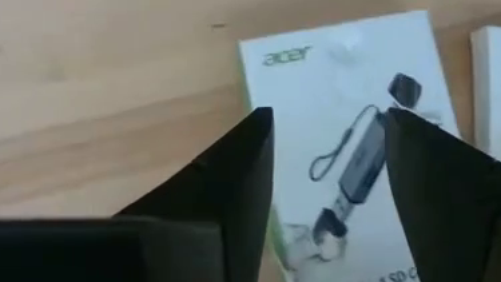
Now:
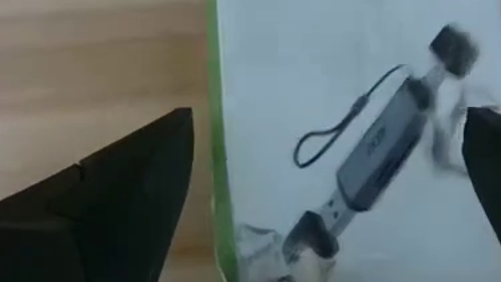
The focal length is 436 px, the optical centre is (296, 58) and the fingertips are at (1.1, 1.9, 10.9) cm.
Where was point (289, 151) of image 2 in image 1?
[306, 171]
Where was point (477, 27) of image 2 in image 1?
[419, 71]
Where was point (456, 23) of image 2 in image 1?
[402, 72]
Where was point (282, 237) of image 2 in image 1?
[310, 227]
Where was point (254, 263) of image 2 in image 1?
[295, 247]
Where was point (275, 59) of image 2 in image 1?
[289, 113]
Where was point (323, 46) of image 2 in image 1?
[318, 100]
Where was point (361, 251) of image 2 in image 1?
[362, 230]
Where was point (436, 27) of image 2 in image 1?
[390, 77]
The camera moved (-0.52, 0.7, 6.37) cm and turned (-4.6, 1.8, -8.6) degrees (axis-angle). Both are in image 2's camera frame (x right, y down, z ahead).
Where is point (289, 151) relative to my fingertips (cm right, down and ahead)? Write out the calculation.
Match in image 1: (306, 171)
Lens distortion: small
Without the rotation = (306, 171) rotated by (4.6, -1.8, 8.6) degrees = (278, 134)
Parallax in y = 134 - 151 = -17 px
Pixels from centre = 134 - 58 = 76 px
Depth = (focal length * move down - pixels from centre * move ahead) / parallax = (436 * 0.7 - 76 * 6.37) / (-17) = (305.2 - 484.12) / (-17) = -178.92 / (-17) = 10.5 cm
Right of the camera = (x - centre x) * depth / focal length = (289 - 296) * 10.5 / 436 = -0.2 cm
Down from the camera = (y - centre y) * depth / focal length = (151 - 58) * 10.5 / 436 = 2.2 cm
From the fingertips = (right, down, depth) - fingertips = (-0.2, 2.2, 10.5) - (1.1, 1.9, 10.9) = (-1.3, 0.3, -0.4) cm
Between the fingers? yes
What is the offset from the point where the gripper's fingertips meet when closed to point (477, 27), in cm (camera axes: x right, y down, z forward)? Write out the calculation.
Match in image 1: (419, 71)
Lens distortion: small
Without the rotation = (419, 71) rotated by (4.6, -1.8, 8.6) degrees = (404, 53)
Parallax in x = 404 - 477 = -73 px
Pixels from centre = 404 - 296 = 108 px
Depth = (focal length * move right - pixels from centre * move ahead) / parallax = (436 * (-0.52) - 108 * 6.37) / (-73) = (-226.72 - 687.96) / (-73) = -914.68 / (-73) = 12.5 cm
Right of the camera = (x - centre x) * depth / focal length = (477 - 296) * 12.5 / 436 = 5.2 cm
Down from the camera = (y - centre y) * depth / focal length = (27 - 58) * 12.5 / 436 = -0.9 cm
From the fingertips = (right, down, depth) - fingertips = (5.2, -0.9, 12.5) - (1.1, 1.9, 10.9) = (4.1, -2.8, 1.6) cm
Between the fingers? no
